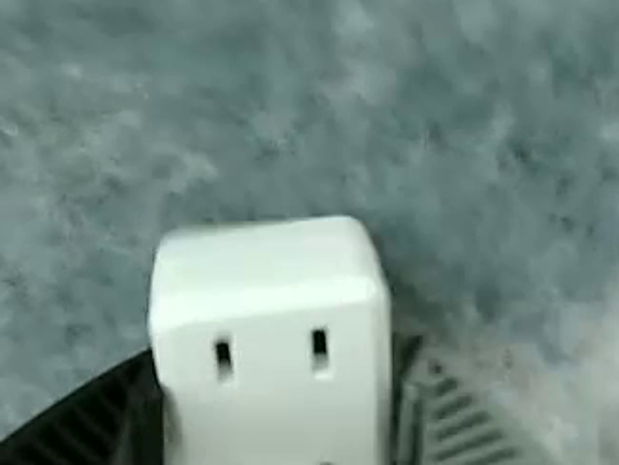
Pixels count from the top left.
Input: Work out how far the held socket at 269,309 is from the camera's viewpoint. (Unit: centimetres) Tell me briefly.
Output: The depth is 10.7 cm.
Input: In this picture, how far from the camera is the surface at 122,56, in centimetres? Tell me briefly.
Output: Approximately 10.6 cm.
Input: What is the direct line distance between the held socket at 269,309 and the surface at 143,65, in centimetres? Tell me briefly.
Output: Just about 3.4 cm.
